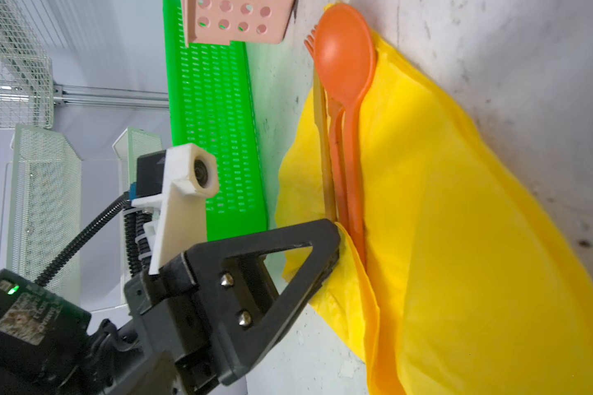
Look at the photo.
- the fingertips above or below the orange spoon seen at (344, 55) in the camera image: Below.
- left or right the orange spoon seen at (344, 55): Right.
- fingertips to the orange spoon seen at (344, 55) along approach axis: 10 centimetres.
